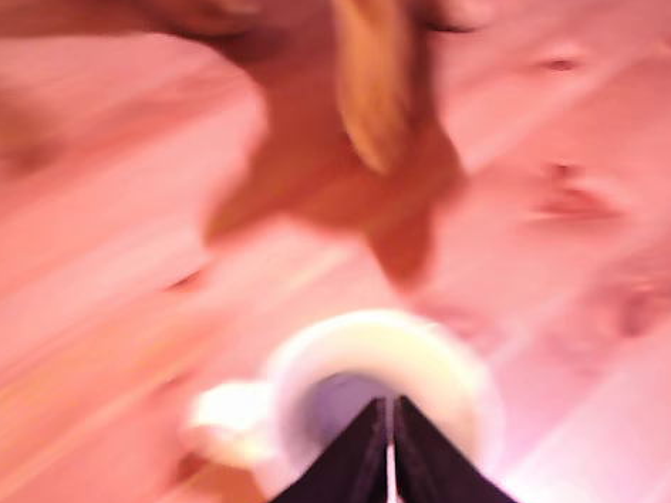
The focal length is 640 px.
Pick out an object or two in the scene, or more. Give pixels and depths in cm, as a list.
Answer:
- cup [378, 357]: 25.9 cm

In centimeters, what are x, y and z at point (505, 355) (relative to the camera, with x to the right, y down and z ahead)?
(8.7, 5.4, 32.3)

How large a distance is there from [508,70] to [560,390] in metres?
0.24

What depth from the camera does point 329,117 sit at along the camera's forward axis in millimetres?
425

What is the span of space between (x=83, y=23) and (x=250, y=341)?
0.29 metres

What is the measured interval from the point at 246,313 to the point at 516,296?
0.15 m

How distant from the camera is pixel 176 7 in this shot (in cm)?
46.2

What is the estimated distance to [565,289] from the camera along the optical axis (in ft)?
1.14

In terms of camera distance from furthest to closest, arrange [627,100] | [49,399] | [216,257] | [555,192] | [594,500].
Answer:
[627,100]
[555,192]
[216,257]
[49,399]
[594,500]

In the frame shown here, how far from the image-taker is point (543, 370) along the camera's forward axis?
319mm

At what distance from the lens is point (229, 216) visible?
37.4 centimetres

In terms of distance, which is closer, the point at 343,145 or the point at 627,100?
the point at 343,145

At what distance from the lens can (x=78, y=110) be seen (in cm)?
42.3

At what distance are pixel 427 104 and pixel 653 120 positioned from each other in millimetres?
152

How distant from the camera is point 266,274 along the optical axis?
35.1 cm

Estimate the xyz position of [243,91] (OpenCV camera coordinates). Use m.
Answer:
(-0.061, -0.107, 0.437)

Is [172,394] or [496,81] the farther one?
[496,81]

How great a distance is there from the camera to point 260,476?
0.940 ft
